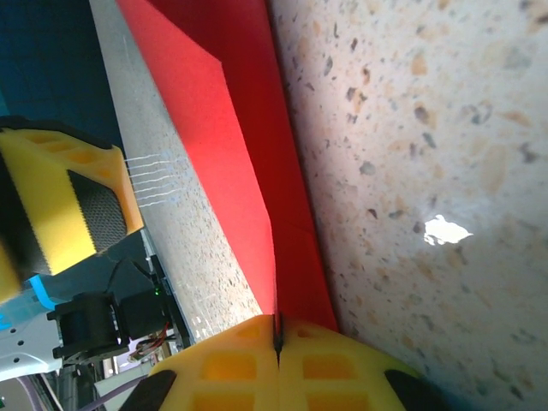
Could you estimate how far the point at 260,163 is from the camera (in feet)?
0.257

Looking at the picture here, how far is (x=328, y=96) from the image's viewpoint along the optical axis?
65mm

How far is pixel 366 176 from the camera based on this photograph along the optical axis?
6.1 cm

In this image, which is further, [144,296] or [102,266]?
[102,266]

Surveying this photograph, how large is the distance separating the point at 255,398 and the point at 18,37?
2.385 feet

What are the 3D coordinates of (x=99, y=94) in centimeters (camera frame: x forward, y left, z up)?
(62.2, 32.9, 21.4)

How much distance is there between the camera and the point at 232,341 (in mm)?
74

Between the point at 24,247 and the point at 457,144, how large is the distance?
156mm

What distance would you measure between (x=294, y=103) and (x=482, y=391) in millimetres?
64

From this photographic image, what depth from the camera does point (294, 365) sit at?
6.4 cm

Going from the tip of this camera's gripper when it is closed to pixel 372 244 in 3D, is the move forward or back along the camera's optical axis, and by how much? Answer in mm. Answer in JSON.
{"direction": "back", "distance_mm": 29}

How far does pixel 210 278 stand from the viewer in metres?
0.212

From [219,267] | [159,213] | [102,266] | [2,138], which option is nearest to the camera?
[2,138]

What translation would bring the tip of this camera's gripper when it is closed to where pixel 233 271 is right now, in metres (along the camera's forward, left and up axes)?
(0.066, 0.021, 0.005)

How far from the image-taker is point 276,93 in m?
0.075

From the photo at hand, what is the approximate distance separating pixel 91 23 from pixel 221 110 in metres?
0.648

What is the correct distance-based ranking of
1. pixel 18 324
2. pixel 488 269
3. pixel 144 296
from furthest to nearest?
pixel 144 296, pixel 18 324, pixel 488 269

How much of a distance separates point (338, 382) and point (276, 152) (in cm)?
4.8

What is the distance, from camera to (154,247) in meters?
0.563

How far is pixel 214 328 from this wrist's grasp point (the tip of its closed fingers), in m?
0.166

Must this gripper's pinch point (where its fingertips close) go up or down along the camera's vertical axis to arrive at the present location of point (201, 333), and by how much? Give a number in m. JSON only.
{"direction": "down", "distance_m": 0.082}

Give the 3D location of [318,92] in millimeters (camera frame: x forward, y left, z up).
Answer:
(67, -9, 24)

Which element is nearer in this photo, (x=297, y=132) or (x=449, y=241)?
(x=449, y=241)

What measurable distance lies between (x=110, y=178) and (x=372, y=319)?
86mm

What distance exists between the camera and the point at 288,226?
80mm

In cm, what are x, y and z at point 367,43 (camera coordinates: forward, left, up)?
(5.3, -1.5, 2.6)
